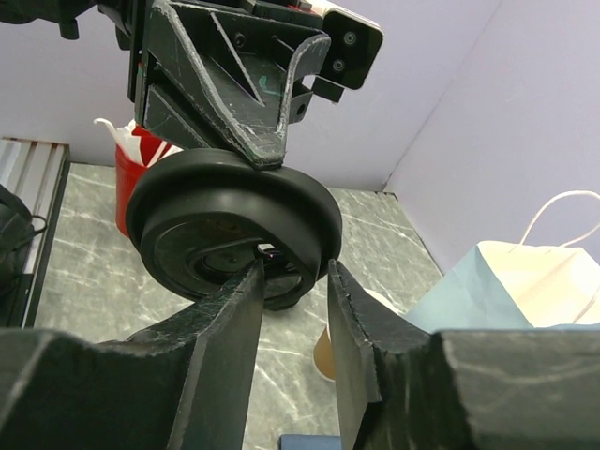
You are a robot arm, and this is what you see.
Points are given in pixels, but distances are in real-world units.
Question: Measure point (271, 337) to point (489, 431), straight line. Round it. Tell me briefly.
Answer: They're about 54 cm apart.

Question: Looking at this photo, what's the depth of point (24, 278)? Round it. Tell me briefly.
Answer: I'd say 47 cm.

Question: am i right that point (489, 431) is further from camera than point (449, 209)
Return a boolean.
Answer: false

